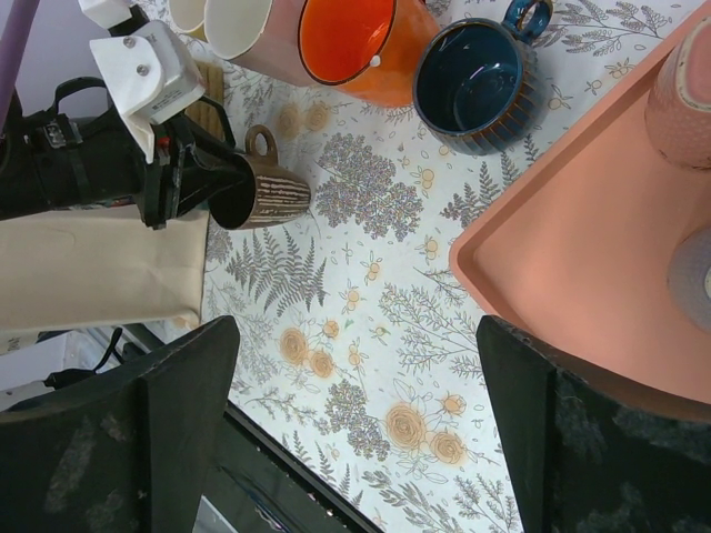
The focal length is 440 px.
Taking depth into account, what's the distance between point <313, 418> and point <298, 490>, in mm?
88

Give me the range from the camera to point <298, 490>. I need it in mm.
468

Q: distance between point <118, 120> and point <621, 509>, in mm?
330

